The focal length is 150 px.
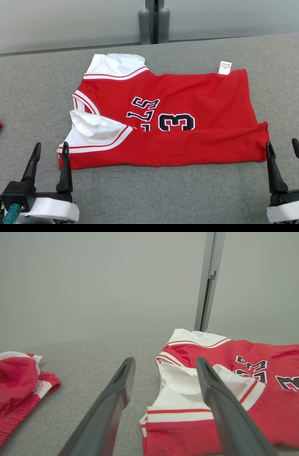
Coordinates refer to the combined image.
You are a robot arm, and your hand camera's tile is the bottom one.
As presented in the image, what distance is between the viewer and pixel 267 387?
168mm

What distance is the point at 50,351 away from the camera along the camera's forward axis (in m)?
0.376

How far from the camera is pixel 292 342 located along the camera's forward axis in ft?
1.193

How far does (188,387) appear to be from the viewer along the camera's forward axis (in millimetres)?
200

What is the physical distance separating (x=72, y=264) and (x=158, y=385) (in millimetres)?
611

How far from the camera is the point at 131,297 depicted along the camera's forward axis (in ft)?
2.211

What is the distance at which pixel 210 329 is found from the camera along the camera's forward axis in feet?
2.414

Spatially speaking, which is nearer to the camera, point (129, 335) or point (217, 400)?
point (217, 400)

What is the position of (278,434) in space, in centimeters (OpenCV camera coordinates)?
(13.3, 9.4, 13.5)

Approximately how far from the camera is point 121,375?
90mm

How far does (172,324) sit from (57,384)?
0.565m

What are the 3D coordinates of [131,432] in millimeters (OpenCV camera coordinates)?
(-21, 104, 178)

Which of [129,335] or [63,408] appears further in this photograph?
[129,335]

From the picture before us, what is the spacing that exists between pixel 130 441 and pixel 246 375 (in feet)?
0.609

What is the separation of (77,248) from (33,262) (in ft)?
0.592

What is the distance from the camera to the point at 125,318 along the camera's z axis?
71.8cm

